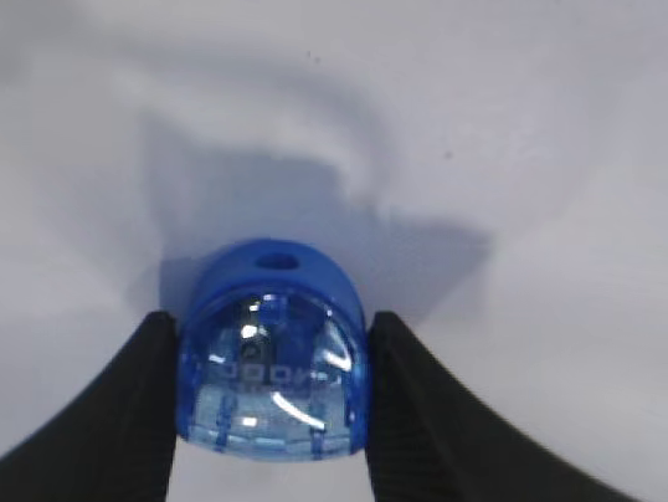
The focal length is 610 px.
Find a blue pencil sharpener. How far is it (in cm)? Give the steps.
Position in the image: (273, 355)
Edge pixels: (269, 460), (276, 240)
Apparent span = √((276 - 269)² + (460 - 240)²) = 220 px
True span ≈ 3.9 cm
Distance from the camera = focal length × true span / apparent span = 610 × 3.9 / 220 = 10.8 cm
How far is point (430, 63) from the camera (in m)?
0.108
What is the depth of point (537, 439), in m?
0.134
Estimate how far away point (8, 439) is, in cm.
13.2
